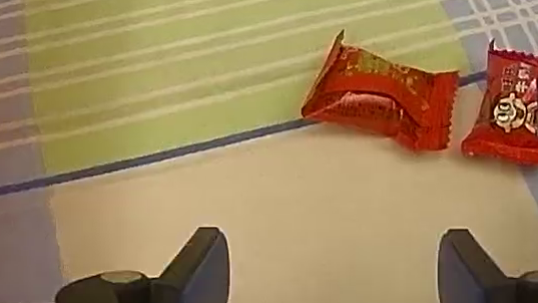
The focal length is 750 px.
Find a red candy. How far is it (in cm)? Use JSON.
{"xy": [508, 117], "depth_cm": 22.9}
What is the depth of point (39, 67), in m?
0.24
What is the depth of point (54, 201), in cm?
21.8
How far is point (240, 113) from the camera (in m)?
0.24
